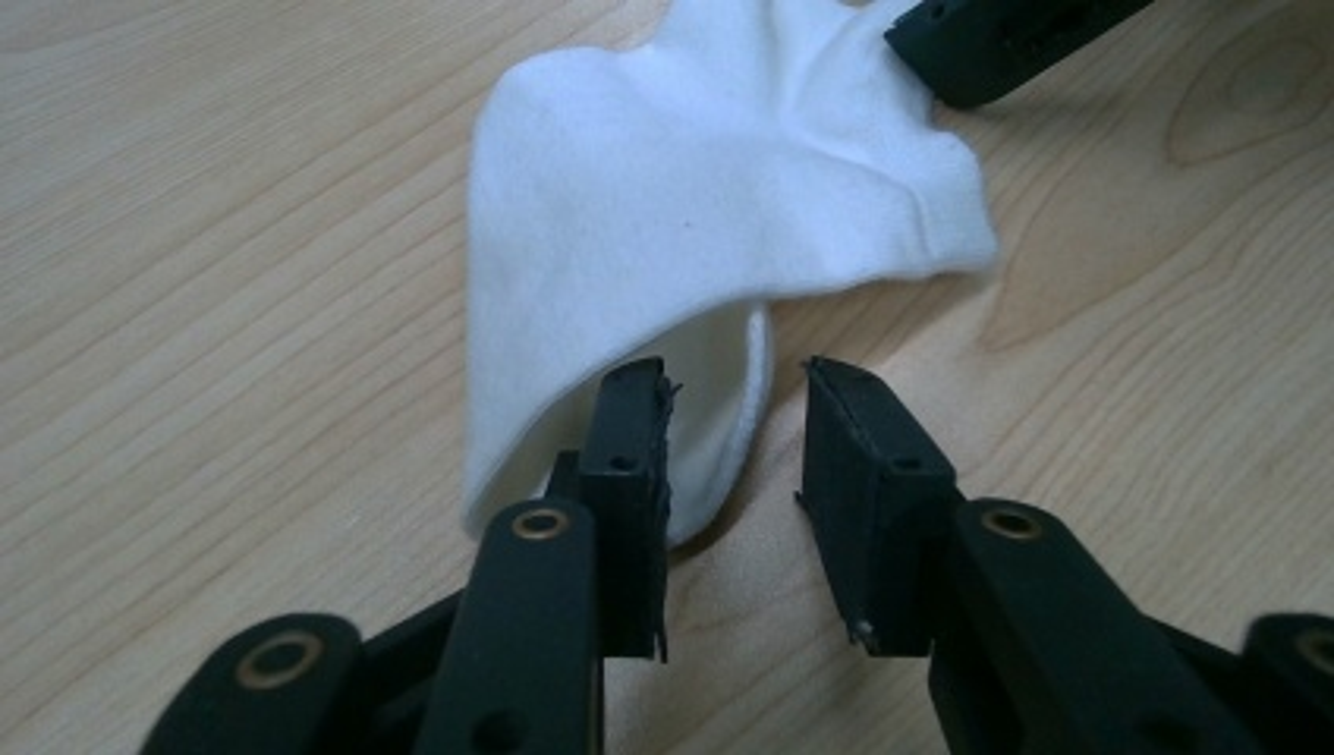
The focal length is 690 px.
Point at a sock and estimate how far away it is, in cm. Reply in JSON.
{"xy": [693, 190], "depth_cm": 9.8}
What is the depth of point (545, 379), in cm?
8.6
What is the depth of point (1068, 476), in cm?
10.8
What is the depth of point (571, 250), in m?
0.096
